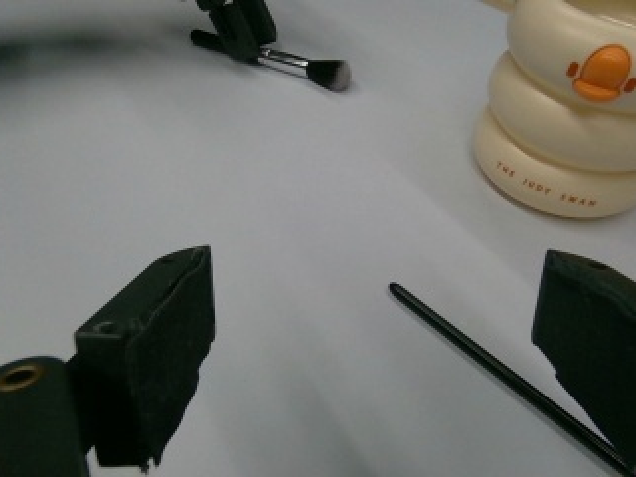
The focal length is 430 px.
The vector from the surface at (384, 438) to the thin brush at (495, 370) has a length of 5.4 centimeters.
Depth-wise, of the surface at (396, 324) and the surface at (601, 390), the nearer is the surface at (601, 390).
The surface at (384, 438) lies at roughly 16.2 centimeters from the camera.
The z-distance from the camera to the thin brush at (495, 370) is 17.6 centimeters.
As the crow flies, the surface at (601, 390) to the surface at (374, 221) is 16.5 centimeters.
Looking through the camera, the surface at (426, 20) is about 40.4 centimeters away.
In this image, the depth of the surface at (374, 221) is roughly 23.6 centimeters.
